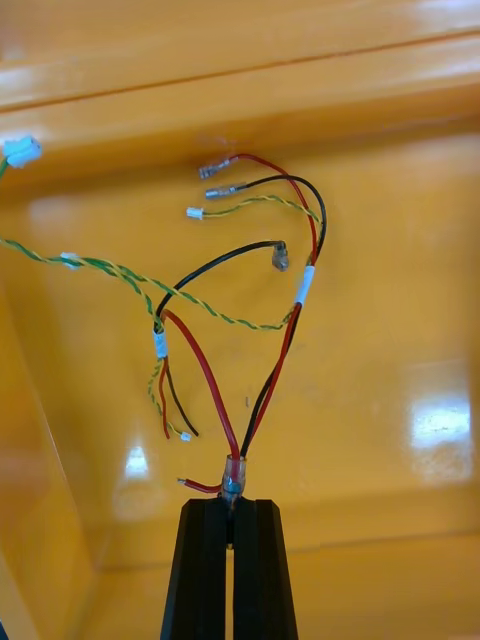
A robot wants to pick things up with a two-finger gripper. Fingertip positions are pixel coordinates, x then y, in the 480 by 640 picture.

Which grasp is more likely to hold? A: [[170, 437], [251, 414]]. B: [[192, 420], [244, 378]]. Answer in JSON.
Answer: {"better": "B", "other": "blocked"}

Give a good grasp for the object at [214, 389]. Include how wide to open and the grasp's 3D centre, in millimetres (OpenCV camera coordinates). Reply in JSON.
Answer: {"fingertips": [[179, 416], [250, 370]], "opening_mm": 48, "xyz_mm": [-9, 40, 213]}

